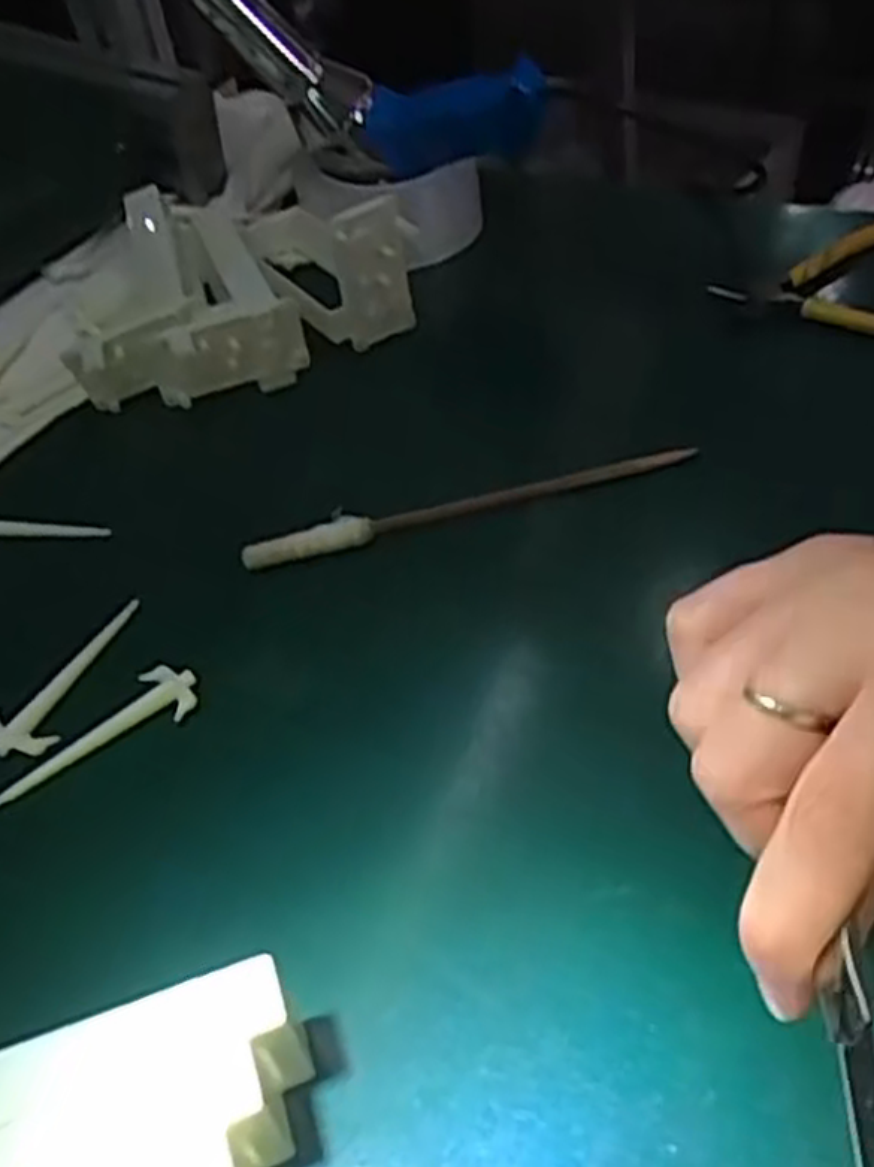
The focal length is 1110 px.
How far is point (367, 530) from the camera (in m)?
0.503
